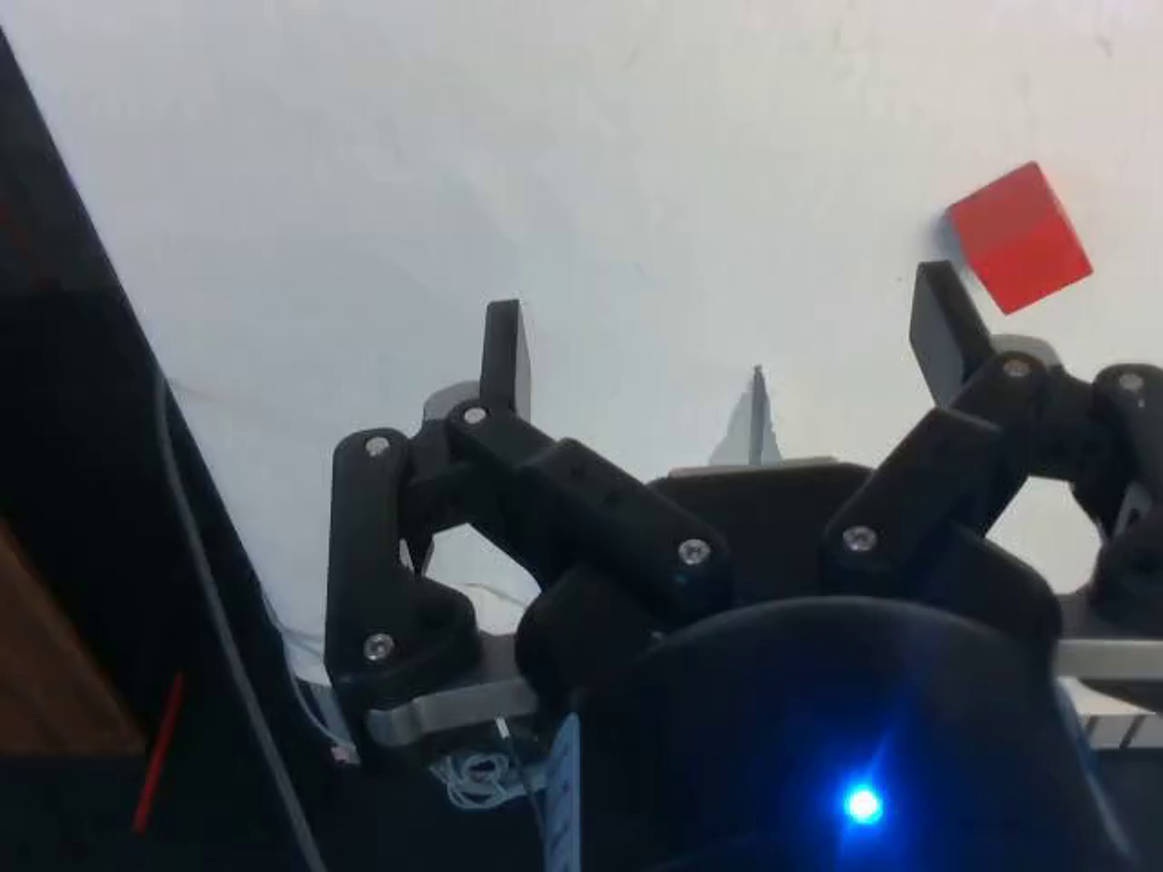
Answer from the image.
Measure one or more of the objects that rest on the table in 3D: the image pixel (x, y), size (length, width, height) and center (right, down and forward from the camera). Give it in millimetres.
1. red cube: [1014, 233]; [49, 48, 52]; [231, -107, 591] mm

